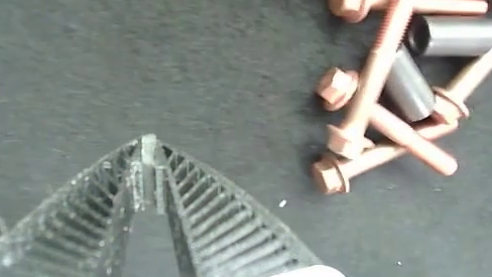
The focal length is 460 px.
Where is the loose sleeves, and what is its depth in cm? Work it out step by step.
Pixel: (450, 37)
Endpoints: (452, 16), (452, 56)
Span in the image = 56 − 16 = 40 px
Physical span ≈ 1.7 cm
Distance = focal length × physical span ÷ span in the image = 460 × 1.7 ÷ 40 = 19.6 cm
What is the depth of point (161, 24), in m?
0.182
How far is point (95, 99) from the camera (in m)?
0.185
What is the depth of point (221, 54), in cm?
18.8
